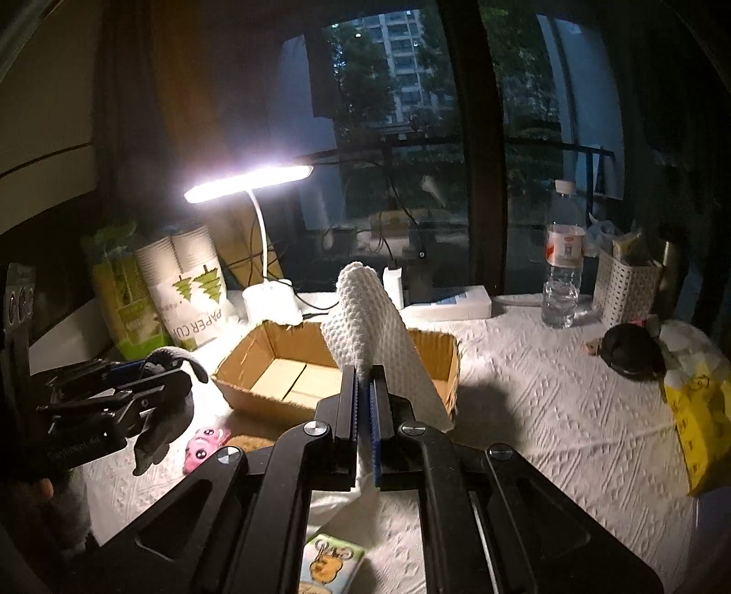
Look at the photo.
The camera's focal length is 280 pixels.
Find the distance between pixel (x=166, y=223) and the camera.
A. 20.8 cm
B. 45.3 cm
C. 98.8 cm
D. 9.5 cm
B.
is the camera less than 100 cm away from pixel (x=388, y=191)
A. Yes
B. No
A.
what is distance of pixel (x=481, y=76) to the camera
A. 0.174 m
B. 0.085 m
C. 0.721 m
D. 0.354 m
D.
